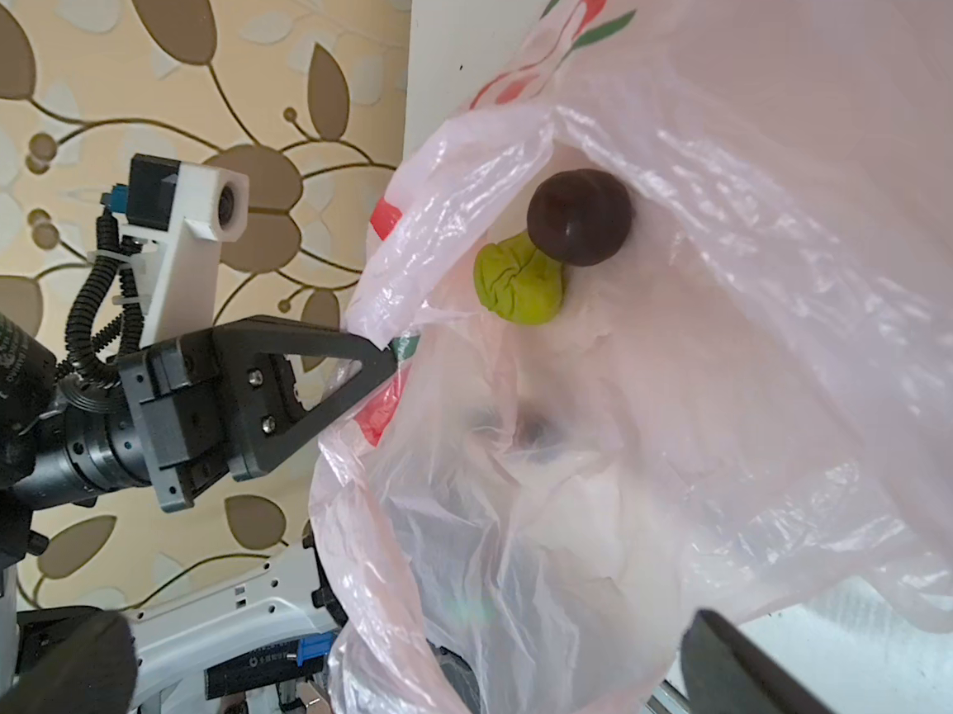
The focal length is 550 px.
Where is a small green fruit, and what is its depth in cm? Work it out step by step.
Position in the image: (518, 278)
Edges: (519, 234), (519, 323)
Span in the image = 323 − 234 = 89 px
Actual span ≈ 6.1 cm
Depth = focal length × actual span ÷ span in the image = 550 × 6.1 ÷ 89 = 37.7 cm
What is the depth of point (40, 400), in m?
0.249
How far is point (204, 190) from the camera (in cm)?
23.0
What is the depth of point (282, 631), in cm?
43.9
